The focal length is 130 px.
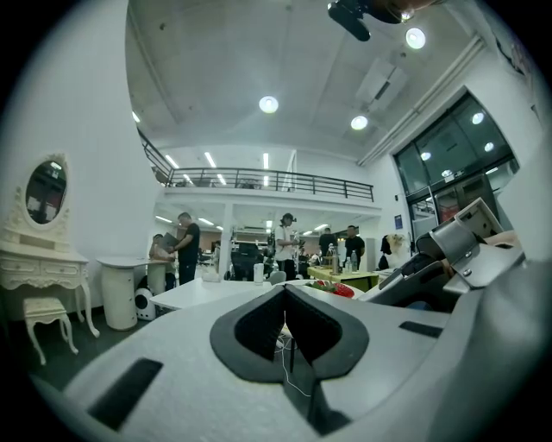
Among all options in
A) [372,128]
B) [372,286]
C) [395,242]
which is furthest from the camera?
[372,128]

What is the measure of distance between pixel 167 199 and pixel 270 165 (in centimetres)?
523.3

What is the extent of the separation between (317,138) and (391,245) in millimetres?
5161

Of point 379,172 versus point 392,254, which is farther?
point 379,172

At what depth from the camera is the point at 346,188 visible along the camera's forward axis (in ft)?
15.700

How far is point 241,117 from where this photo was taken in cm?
422.5

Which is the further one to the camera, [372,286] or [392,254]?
[392,254]

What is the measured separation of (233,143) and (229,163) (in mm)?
2310

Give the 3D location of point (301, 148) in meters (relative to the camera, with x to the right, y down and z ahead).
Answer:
(0.876, -2.978, 4.899)

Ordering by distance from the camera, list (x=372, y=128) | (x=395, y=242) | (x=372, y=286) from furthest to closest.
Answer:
1. (x=372, y=128)
2. (x=395, y=242)
3. (x=372, y=286)

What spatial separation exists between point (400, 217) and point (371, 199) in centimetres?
154.1

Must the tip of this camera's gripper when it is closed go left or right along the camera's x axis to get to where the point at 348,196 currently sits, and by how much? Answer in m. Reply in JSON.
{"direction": "right", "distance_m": 2.725}

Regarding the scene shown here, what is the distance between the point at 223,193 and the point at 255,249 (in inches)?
108.28

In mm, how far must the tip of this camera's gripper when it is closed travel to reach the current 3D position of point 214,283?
1193

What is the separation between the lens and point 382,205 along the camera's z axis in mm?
4429

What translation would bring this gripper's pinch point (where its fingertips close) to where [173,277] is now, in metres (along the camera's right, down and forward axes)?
(-1.910, 0.967, 1.736)

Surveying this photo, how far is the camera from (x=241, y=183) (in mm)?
4390

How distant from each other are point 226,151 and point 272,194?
407.1cm

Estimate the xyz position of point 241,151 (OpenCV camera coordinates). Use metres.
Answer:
(-1.937, -3.449, 5.903)

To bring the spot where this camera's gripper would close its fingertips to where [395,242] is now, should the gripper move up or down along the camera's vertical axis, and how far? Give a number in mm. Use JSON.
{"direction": "down", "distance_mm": 662}

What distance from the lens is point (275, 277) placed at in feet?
5.813

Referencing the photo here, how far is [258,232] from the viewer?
6283 millimetres

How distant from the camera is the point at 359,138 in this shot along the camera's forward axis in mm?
4944

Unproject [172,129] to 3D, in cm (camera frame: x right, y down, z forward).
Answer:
(-489.1, -416.1, 416.0)

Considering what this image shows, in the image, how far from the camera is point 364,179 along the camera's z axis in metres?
5.097

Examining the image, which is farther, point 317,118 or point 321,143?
point 321,143

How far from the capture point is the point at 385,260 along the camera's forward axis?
3843 mm
